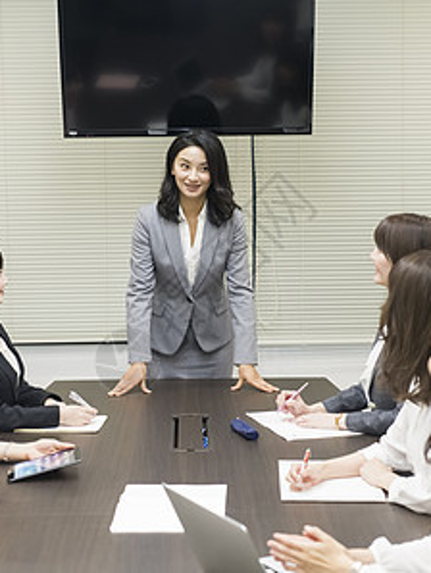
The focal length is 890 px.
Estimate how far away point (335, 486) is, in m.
2.020
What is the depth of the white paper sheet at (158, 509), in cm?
192.8
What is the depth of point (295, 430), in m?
2.613
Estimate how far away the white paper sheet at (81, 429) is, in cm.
265.7
